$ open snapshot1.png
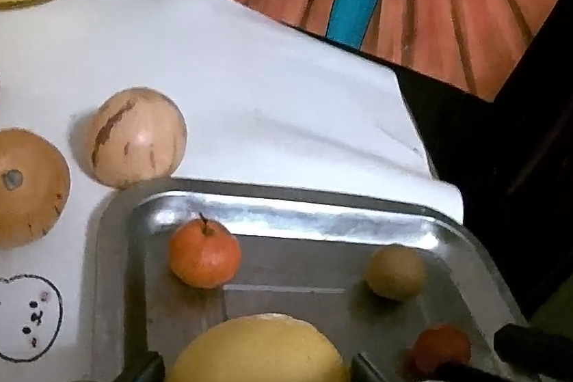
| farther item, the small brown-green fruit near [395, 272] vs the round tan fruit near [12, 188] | The small brown-green fruit. |
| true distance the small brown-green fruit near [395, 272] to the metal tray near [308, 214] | 5 centimeters. |
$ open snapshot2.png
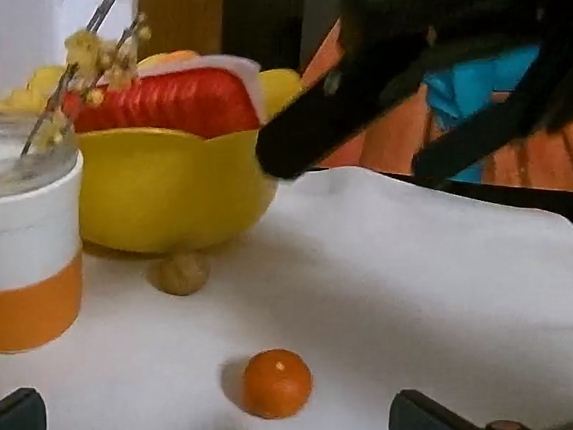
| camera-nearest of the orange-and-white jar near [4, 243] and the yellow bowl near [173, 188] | The orange-and-white jar. |
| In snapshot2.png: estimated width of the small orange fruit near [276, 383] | 3 centimeters. |
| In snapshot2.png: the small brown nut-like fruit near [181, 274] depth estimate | 31 centimeters. |
